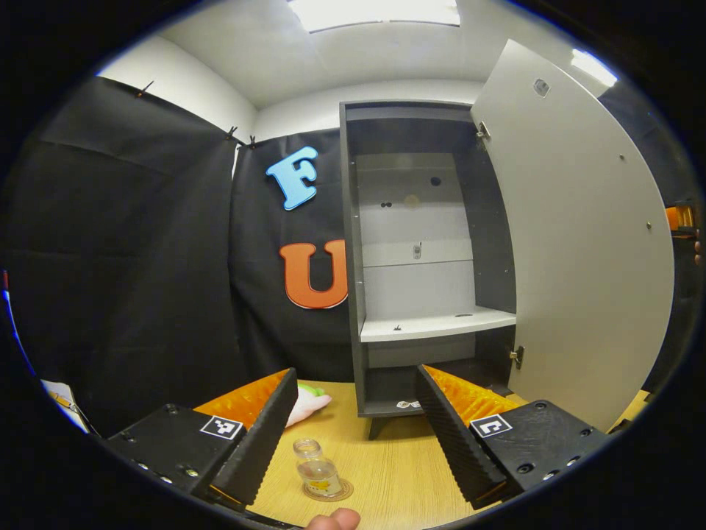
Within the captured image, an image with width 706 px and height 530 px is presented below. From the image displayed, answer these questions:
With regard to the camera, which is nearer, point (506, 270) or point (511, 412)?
point (511, 412)

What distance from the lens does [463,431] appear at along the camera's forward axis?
64mm

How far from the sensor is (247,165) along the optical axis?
1005 millimetres

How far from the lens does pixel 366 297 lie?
0.67 metres

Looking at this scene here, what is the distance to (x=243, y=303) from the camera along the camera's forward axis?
90.4 cm

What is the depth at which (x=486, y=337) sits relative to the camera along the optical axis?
1.734ft

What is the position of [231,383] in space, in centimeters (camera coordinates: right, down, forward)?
(-52.5, 56.8, 78.9)

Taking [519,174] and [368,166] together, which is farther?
[368,166]

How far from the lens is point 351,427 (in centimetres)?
48.1

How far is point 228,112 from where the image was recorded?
1276 millimetres

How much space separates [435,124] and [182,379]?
1.26m

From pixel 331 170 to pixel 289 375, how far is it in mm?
1011

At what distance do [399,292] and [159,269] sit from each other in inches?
32.83

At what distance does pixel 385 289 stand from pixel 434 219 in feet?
0.93

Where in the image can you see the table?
[401, 471]

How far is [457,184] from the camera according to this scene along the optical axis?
0.68 metres

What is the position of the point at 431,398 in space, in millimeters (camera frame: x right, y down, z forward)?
(44, 86, 108)

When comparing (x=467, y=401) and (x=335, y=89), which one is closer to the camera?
(x=467, y=401)
